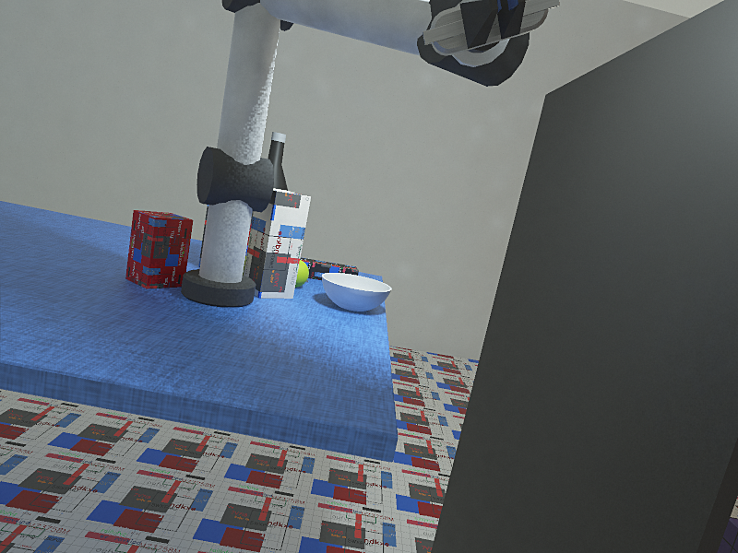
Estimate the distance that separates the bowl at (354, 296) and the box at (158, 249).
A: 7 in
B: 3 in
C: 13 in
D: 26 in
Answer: C
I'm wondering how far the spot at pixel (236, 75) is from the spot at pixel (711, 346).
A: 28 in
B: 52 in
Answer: A
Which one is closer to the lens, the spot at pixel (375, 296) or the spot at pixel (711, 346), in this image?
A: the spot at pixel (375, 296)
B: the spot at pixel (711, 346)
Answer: B
